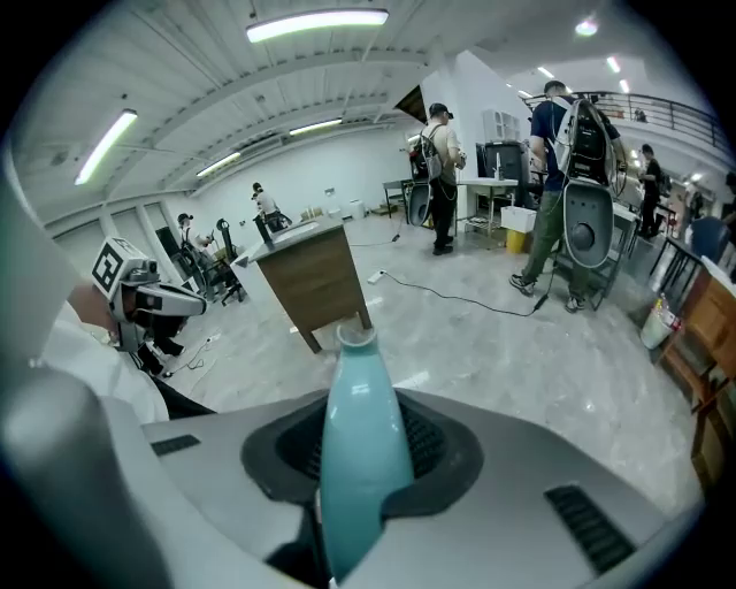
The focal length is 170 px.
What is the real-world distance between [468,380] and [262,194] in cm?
415.0

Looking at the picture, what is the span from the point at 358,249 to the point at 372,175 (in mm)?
3088

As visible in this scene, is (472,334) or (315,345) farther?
(315,345)

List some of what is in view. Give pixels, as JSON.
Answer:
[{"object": "rounded teal handle", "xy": [363, 380]}]

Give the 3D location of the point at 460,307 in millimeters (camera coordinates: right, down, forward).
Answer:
(676, 52, 1182)

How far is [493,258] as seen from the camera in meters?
1.598

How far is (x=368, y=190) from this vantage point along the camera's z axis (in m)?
4.339

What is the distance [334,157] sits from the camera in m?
3.624

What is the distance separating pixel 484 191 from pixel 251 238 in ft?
16.930

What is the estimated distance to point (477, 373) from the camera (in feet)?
2.574

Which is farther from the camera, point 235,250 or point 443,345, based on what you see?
point 235,250

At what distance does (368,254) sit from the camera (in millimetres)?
2307

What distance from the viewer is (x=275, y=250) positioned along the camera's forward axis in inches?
27.84

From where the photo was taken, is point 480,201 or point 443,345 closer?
point 443,345

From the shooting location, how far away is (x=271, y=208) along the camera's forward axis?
301.0 centimetres

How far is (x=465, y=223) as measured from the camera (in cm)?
216.3

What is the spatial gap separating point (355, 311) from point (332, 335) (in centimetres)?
30.2

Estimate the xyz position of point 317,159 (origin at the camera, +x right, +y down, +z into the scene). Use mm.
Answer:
(-1263, -3553, 3553)
